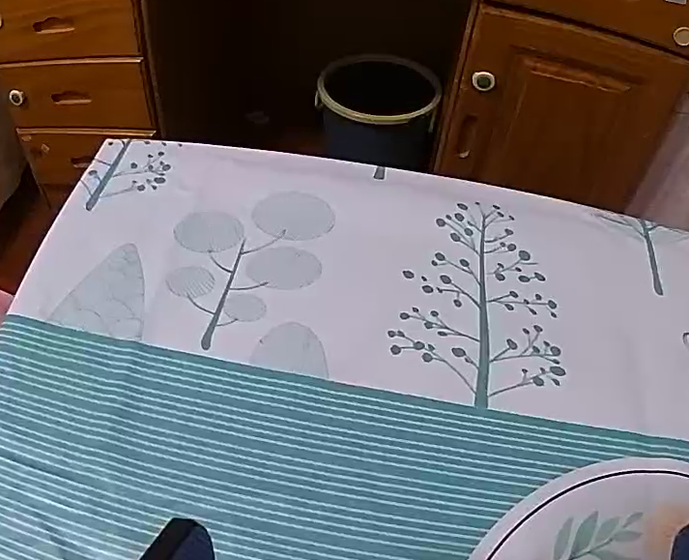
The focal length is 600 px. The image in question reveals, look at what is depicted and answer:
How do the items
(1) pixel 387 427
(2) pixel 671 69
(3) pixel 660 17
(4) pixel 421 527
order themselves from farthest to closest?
(2) pixel 671 69, (3) pixel 660 17, (1) pixel 387 427, (4) pixel 421 527

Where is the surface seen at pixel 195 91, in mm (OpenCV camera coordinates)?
(-298, -372, 1106)

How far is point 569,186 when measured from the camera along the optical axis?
0.956 m

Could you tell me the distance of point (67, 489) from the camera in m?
0.224

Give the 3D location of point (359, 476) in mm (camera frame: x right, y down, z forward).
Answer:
(5, 79, 233)

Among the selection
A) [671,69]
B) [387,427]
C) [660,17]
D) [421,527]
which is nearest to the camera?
[421,527]

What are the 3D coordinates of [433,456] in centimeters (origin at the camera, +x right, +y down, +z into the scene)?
(3.7, 7.4, 23.9)

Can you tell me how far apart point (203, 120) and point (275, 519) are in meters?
1.083

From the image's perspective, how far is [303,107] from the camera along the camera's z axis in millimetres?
1374

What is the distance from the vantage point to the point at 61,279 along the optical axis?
0.956ft

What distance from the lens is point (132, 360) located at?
0.263 metres

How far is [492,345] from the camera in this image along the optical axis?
27.3cm

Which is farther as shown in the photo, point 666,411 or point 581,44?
point 581,44

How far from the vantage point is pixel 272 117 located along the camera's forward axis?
1.404m

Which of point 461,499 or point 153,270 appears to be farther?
point 153,270

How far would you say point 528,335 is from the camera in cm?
27.7

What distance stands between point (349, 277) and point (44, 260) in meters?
0.168

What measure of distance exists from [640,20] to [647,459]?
0.702 m

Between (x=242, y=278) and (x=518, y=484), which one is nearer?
(x=518, y=484)

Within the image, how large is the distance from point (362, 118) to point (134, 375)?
868mm

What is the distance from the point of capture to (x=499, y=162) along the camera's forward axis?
0.948 m

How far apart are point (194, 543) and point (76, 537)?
148 millimetres

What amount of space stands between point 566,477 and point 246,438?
0.455 ft
